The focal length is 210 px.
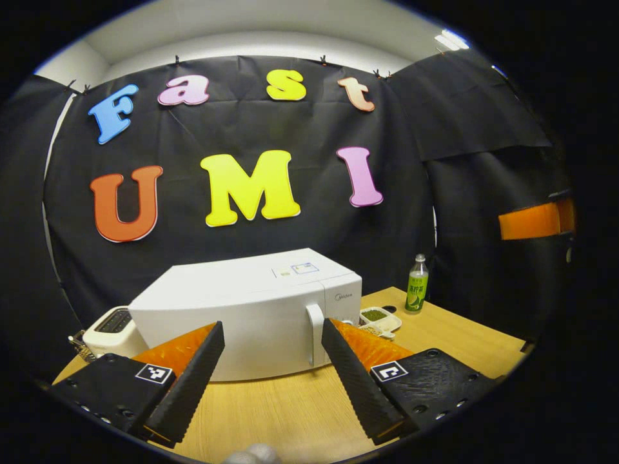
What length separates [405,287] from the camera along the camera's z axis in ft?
2.935

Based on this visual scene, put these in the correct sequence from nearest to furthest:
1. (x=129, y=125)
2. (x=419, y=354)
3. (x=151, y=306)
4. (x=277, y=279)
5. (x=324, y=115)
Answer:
(x=419, y=354) → (x=151, y=306) → (x=277, y=279) → (x=129, y=125) → (x=324, y=115)

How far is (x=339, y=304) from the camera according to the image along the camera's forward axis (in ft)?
1.036

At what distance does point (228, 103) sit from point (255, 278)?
0.775 meters

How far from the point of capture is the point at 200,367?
0.079 meters

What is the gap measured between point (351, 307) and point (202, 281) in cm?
27.3

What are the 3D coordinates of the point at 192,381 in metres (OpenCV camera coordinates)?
(-0.052, 0.085, 0.062)

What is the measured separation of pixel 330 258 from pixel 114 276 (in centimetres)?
81.1

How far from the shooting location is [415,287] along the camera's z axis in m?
0.500

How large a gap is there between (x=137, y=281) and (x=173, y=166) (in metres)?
0.476

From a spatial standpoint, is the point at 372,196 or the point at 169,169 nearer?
the point at 169,169

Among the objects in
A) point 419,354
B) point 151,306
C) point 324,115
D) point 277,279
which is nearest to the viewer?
point 419,354

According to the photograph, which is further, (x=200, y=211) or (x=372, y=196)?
(x=372, y=196)

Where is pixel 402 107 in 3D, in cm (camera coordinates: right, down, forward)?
(56.8, -78.6, 87.5)

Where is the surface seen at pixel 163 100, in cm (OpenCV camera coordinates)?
(-55.4, -62.6, 50.6)

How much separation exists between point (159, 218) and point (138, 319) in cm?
46.4

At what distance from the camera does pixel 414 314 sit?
1.671 ft

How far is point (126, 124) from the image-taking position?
0.441 m

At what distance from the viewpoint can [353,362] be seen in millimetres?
86

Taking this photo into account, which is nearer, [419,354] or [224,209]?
[419,354]

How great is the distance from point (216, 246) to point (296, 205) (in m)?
0.334

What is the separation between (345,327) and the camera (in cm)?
13.3

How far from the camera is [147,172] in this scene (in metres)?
0.517
